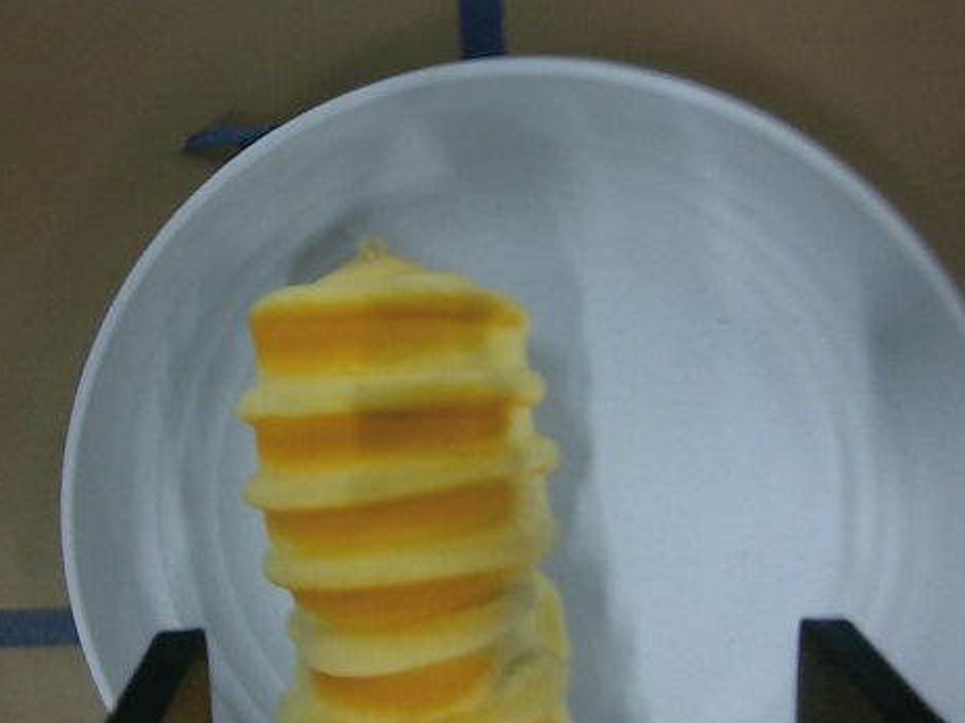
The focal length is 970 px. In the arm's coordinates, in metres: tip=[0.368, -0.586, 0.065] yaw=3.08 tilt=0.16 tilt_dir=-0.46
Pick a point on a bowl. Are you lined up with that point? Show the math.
Bowl: pixel (776, 411)
Going straight down, the gripper lands at: (508, 586)
Offset right in the image ≈ 0.057 m
Offset up in the image ≈ 0.029 m
Image right, in the arm's axes = (cos(yaw), sin(yaw)) = (cos(3.08), sin(3.08)) = (-0.998, 0.062)
Image up, in the arm's axes = (-sin(yaw), cos(yaw)) = (-0.062, -0.998)
Move = offset right · image right + offset up · image up = 0.057 · (-0.998, 0.062) + 0.029 · (-0.062, -0.998) = (-0.059, -0.025) m
Goal = tip + move = (0.368, -0.586) + (-0.059, -0.025) = (0.309, -0.611) m
Distance to move = √((-0.059)² + (-0.025)²) = 0.064 m
Lined up (within 0.02 m)? 0.064 ≥ 0.02, so no
